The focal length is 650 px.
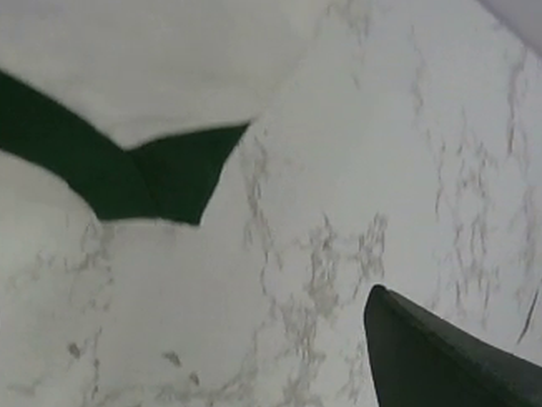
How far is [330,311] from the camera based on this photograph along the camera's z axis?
0.46 metres

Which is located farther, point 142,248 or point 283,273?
point 283,273

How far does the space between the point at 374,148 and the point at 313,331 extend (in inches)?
5.81

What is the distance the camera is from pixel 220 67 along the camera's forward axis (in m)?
0.27

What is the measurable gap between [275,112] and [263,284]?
0.12 meters

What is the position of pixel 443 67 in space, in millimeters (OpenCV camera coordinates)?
(137, -110, 553)

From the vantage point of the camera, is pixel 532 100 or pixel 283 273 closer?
pixel 283 273

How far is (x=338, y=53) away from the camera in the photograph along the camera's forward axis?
507 mm

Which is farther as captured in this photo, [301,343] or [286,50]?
[301,343]

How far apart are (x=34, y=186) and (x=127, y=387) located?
0.14m

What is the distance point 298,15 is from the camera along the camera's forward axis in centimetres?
29.3

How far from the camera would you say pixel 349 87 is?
1.662 ft

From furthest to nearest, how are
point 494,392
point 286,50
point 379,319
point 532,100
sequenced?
point 532,100 > point 286,50 > point 379,319 > point 494,392

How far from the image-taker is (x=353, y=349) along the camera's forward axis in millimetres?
466

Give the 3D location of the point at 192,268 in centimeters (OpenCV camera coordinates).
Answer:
(-5.2, 4.2, 42.2)

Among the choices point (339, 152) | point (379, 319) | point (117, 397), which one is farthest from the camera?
point (339, 152)

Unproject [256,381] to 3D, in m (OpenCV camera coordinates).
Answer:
(-0.010, 0.117, 0.428)

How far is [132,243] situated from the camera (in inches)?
16.00

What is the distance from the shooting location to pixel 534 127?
58.8 cm

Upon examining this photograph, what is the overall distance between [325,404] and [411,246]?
0.14 metres

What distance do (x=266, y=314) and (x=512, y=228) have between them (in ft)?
0.77

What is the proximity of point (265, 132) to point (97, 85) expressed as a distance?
242 millimetres

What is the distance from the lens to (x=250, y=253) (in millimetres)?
443
